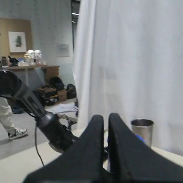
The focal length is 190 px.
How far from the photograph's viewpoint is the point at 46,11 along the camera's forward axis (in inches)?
189.83

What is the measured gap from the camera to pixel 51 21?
192.72 inches

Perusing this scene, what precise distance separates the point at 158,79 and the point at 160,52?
117 mm

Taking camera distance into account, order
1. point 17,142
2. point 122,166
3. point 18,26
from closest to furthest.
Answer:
point 122,166 → point 17,142 → point 18,26

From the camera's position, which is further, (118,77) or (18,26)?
(18,26)

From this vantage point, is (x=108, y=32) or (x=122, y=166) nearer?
(x=122, y=166)

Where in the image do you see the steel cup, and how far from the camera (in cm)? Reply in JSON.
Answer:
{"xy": [142, 131], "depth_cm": 69.4}

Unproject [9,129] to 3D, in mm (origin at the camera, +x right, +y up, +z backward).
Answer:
(-1151, -530, -2731)

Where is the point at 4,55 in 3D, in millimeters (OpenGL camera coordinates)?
(-2016, 833, -4463)

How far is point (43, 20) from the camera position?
188.82 inches

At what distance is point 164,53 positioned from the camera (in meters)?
0.756

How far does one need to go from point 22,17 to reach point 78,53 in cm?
414.1

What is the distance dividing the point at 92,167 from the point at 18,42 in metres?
4.988

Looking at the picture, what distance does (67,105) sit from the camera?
5.883ft

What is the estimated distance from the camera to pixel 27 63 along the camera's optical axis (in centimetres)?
448.8

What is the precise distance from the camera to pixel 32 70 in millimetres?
4626

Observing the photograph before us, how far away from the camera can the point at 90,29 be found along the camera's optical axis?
102.9cm

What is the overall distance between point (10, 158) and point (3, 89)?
18.59 inches
